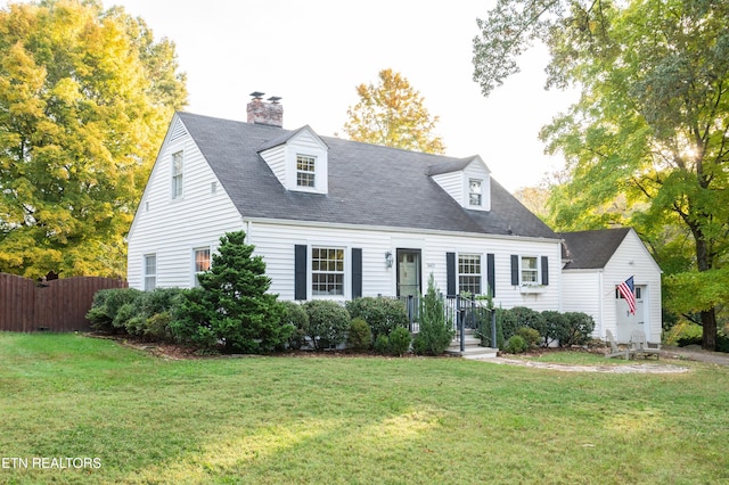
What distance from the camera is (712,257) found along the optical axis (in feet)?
69.6

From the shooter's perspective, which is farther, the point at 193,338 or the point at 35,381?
the point at 193,338

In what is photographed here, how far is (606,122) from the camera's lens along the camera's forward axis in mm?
21781

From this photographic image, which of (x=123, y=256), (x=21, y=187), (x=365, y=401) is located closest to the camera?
(x=365, y=401)

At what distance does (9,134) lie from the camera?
18812 mm

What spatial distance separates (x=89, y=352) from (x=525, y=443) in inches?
359

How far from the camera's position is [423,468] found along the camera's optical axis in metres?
5.40

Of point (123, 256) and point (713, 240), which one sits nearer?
point (713, 240)

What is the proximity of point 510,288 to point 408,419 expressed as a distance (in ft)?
41.4

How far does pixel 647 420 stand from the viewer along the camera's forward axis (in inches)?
291

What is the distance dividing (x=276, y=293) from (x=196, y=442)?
8655 mm

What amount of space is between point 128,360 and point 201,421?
5.32m

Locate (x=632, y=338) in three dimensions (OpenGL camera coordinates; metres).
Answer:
(6.63, -2.38, -15.32)

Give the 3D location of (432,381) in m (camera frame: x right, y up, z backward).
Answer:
(1.05, -2.16, -9.59)

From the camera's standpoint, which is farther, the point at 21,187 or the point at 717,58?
the point at 21,187

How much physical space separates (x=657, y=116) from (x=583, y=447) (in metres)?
6.82

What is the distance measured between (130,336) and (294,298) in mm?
4658

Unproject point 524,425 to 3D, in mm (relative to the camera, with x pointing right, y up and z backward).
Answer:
(1795, -2051, -6949)

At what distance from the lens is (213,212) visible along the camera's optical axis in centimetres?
1527

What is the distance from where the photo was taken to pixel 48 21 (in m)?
20.3

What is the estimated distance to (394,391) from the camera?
28.3 feet

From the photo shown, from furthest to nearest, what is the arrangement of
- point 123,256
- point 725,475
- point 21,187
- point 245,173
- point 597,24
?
point 123,256 > point 21,187 > point 245,173 > point 597,24 > point 725,475

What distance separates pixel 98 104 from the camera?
2195 cm
